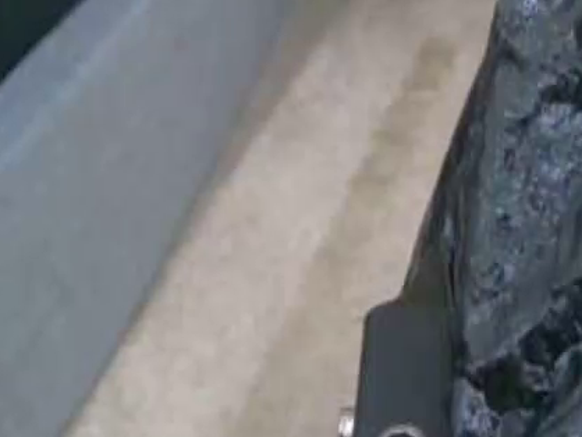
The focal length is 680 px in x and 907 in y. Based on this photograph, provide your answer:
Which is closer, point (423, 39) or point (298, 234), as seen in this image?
point (298, 234)

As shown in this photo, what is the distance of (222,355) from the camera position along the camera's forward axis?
587 millimetres

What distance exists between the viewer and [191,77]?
0.673m

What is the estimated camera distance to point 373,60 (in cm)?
82.6

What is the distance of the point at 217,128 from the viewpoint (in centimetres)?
73.0

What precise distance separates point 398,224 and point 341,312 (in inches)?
3.88

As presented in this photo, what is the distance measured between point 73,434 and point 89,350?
0.167ft

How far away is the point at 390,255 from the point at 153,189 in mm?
214

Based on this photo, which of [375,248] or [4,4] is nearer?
[4,4]

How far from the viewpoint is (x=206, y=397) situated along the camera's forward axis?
22.16 inches

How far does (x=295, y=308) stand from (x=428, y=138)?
0.222 m

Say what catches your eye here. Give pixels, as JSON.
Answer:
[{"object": "wrinkly black liner", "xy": [543, 330]}]

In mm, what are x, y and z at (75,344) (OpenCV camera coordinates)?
(-163, 75, 561)

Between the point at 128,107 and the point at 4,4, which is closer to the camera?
the point at 4,4

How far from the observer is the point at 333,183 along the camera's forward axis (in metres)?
0.700

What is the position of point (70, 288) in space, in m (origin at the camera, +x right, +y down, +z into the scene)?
(-0.163, 0.041, 0.550)

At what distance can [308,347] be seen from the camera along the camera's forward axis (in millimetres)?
576

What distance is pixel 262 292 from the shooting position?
0.622 m
